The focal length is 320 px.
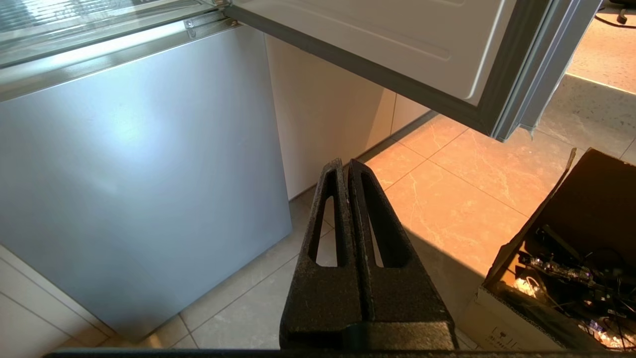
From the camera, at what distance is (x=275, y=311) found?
3.371 ft

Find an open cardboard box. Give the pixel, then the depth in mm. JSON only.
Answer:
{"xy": [562, 258], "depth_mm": 1060}

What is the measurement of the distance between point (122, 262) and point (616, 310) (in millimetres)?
1347

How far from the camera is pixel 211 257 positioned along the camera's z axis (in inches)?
38.44

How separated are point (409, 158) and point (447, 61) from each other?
1.169 m

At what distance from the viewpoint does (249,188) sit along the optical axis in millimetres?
931

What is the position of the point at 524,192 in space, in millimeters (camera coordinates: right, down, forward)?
(857, 61, 1324)

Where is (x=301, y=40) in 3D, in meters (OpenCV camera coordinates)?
(-0.025, -0.219, 0.515)

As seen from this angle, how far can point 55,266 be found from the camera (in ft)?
2.194

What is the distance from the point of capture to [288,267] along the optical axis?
1.125 meters

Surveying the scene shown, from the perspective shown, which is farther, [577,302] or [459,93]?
[577,302]

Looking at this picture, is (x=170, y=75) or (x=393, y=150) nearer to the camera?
(x=170, y=75)

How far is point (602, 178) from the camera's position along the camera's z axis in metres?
0.953

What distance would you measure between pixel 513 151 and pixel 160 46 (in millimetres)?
1500

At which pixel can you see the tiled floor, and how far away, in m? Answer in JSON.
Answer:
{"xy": [446, 198], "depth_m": 1.320}

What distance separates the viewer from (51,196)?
0.593m

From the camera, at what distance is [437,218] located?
4.117 feet

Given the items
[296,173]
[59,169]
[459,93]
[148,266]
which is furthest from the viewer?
[296,173]

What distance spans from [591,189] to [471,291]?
1.579 ft
